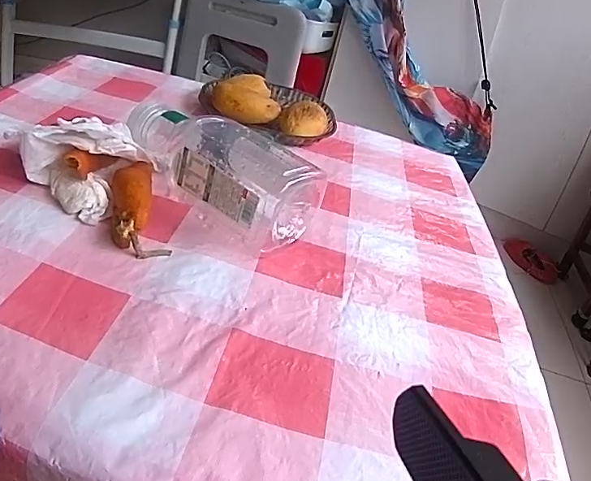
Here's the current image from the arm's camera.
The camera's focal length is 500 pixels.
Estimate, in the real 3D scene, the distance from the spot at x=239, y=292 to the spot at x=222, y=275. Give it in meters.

0.017 meters.

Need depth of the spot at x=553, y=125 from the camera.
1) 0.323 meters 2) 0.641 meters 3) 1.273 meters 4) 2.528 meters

3) 1.273 meters

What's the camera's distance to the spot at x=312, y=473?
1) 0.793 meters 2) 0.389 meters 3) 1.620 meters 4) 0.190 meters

4) 0.190 meters

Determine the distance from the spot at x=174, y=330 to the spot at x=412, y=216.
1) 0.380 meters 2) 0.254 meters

2) 0.254 meters

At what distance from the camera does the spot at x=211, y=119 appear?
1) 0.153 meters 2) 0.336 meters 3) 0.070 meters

2) 0.336 meters

